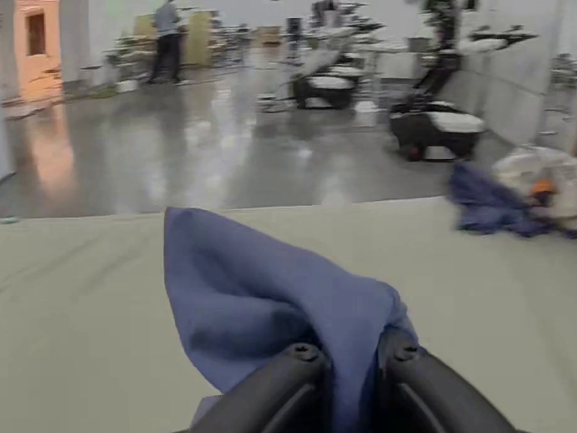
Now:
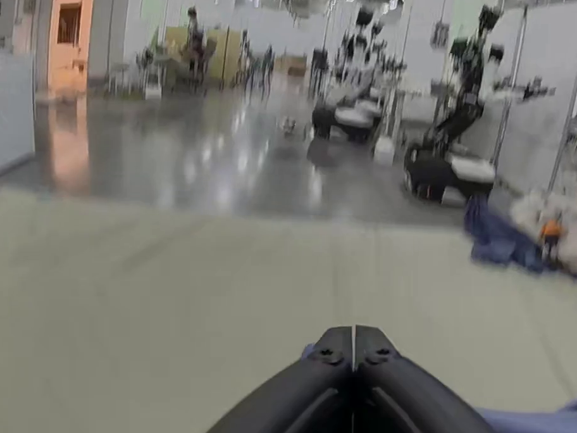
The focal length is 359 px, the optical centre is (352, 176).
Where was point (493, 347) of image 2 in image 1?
[485, 328]
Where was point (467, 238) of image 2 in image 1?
[451, 207]
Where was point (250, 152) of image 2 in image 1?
[234, 131]
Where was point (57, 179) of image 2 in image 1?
[43, 189]
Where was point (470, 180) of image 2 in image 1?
[456, 132]
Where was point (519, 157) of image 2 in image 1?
[504, 105]
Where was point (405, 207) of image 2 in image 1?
[392, 169]
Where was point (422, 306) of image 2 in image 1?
[406, 289]
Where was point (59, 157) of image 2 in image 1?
[43, 167]
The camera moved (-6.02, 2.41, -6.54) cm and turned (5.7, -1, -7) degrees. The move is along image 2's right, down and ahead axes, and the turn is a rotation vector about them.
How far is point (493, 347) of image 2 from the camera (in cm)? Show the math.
Same point in image 1: (485, 328)
Lens distortion: too large to triangulate
Depth by eye ≈ 58.2 cm
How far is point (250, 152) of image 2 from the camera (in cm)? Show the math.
Same point in image 1: (234, 131)
Lens distortion: small
Corrected for the turn = (234, 131) rotated by (-5.7, 1, 7) degrees = (246, 154)
Shift in x = 246 - 250 = -4 px, too small to triangulate
Depth by eye ≈ 328.9 cm
